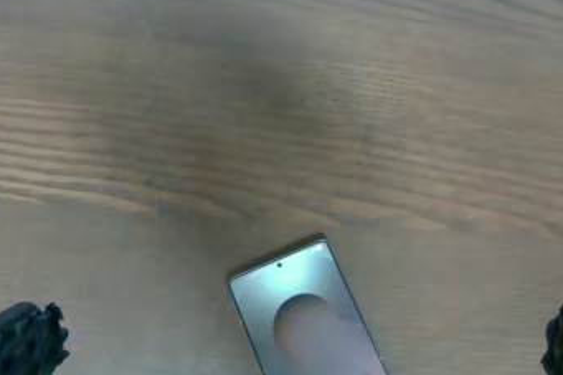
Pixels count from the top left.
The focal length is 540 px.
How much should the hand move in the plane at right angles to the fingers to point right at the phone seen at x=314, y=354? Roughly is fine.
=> Right by 1 centimeter, down by 21 centimeters
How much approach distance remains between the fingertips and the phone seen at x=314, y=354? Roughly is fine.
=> 19 centimeters
